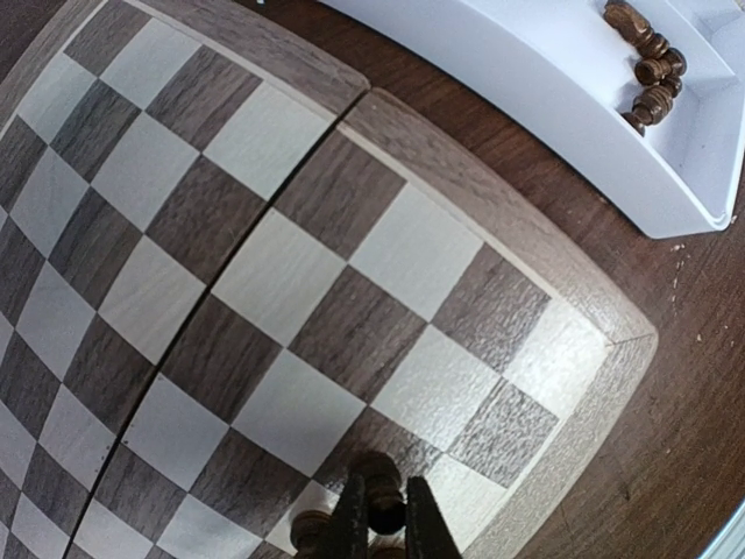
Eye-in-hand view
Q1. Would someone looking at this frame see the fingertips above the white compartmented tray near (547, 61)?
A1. No.

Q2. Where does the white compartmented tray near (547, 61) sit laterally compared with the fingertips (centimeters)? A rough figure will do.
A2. From here, 5 centimeters right.

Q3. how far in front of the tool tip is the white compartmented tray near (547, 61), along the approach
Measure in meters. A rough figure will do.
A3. Approx. 0.06 meters.

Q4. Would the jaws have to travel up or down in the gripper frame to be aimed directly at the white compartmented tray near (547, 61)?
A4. Shift up.

